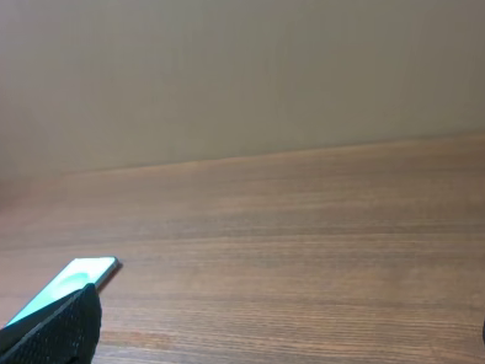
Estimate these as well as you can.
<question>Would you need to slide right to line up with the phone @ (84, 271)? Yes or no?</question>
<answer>No</answer>
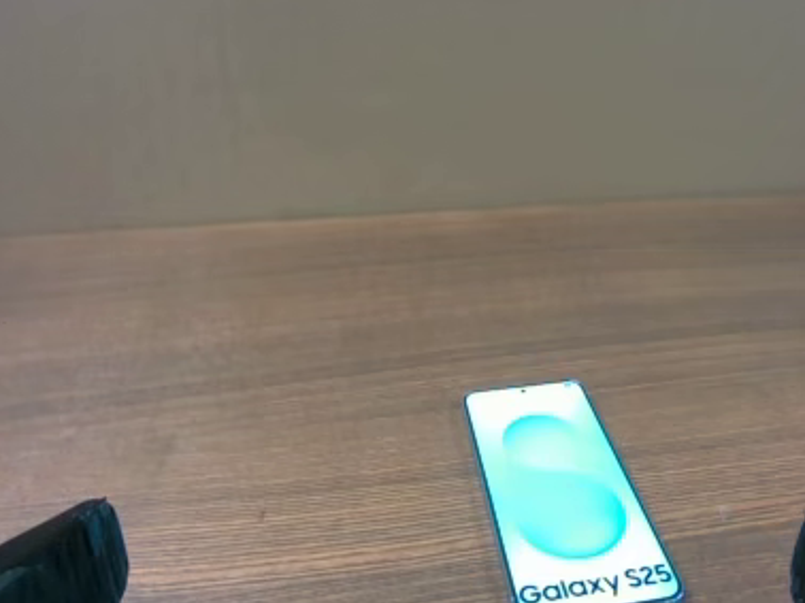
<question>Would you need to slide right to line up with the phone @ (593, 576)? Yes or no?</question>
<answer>Yes</answer>
